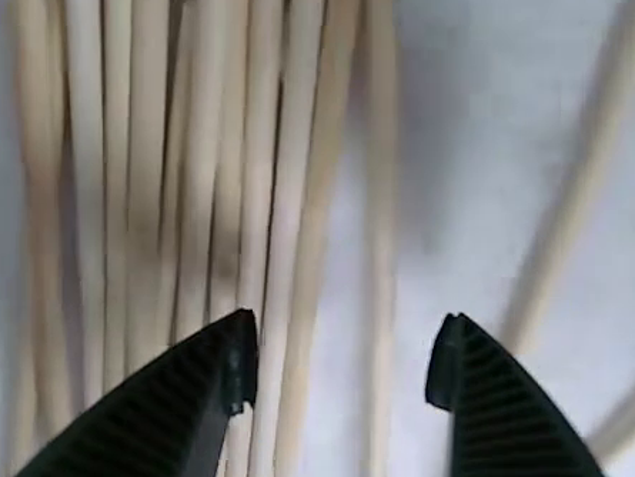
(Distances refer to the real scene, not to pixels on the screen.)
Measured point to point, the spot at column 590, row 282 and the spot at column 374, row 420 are 6 cm apart.
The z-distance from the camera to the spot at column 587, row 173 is 13 cm.
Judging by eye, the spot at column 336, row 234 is 13 cm from the camera.
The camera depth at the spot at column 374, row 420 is 15 cm.
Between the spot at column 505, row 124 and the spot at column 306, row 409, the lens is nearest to the spot at column 505, row 124.
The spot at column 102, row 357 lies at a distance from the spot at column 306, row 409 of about 5 cm.
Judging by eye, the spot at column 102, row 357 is 14 cm from the camera.
